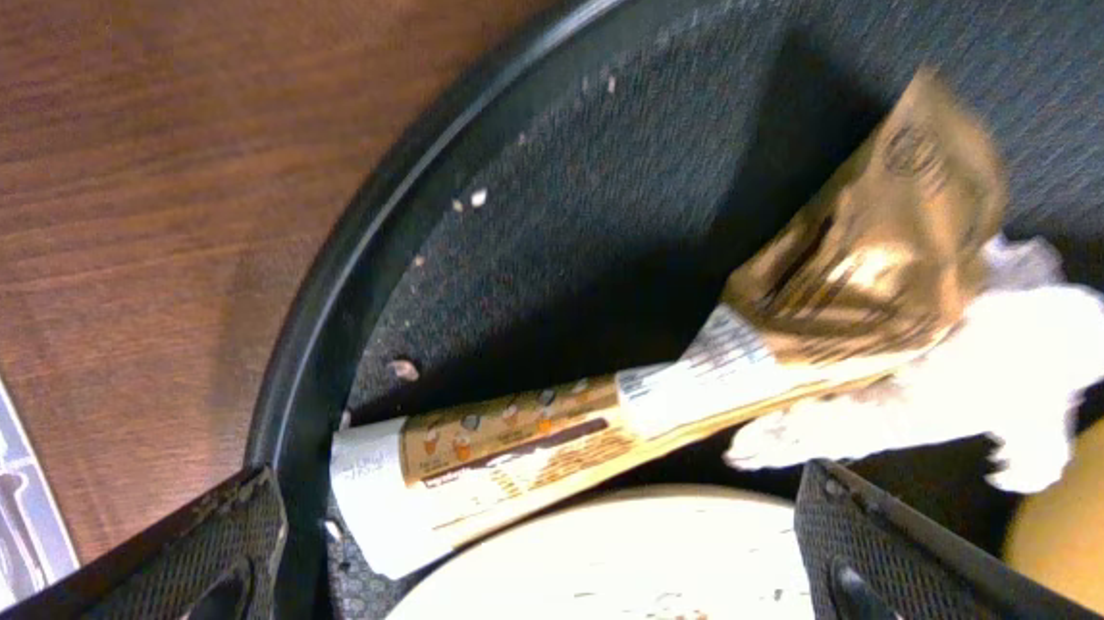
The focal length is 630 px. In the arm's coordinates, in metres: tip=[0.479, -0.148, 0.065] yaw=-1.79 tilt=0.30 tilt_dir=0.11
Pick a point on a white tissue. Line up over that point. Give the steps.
White tissue: pixel (1041, 339)
Where the gripper would land: (562, 383)
Offset right in the picture ≈ 0.100 m
Offset up in the picture ≈ 0.015 m
Picture right, in the arm's axes = (cos(yaw), sin(yaw)) = (cos(-1.79), sin(-1.79)) = (-0.217, -0.976)
Picture up, in the arm's axes = (-sin(yaw), cos(yaw)) = (0.976, -0.217)
Move = offset right · picture right + offset up · picture up = 0.100 · (-0.217, -0.976) + 0.015 · (0.976, -0.217) = (-0.007, -0.101) m
Target = tip + move = (0.479, -0.148) + (-0.007, -0.101) = (0.472, -0.249) m
Length of the move = √((-0.007)² + (-0.101)²) = 0.101 m
Lined up to begin with (within 0.02 m)? 0.101 ≥ 0.02, so no
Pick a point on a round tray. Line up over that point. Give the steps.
Round tray: pixel (648, 129)
Where the gripper would land: (562, 383)
Offset right in the picture ≈ 0.019 m
Offset up in the picture ≈ 0.058 m
Picture right, in the arm's axes = (cos(yaw), sin(yaw)) = (cos(-1.79), sin(-1.79)) = (-0.217, -0.976)
Picture up, in the arm's axes = (-sin(yaw), cos(yaw)) = (0.976, -0.217)
Move = offset right · picture right + offset up · picture up = 0.019 · (-0.217, -0.976) + 0.058 · (0.976, -0.217) = (0.052, -0.031) m
Target = tip + move = (0.479, -0.148) + (0.052, -0.031) = (0.531, -0.179) m
Length of the move = √(0.052² + (-0.031)²) = 0.061 m
Lined up to begin with (within 0.02 m)? 0.061 ≥ 0.02, so no
